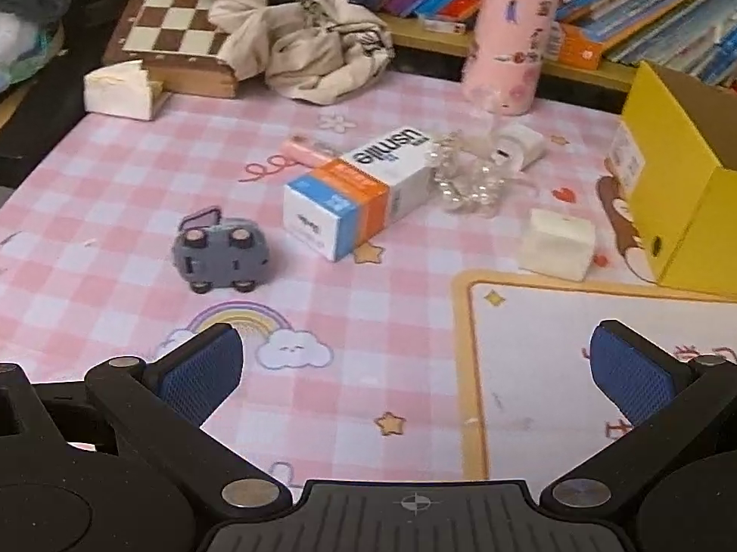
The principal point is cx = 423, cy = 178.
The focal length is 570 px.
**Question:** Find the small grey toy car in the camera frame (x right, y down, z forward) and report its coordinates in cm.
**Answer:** (-12.5, 3.6, 33.3)

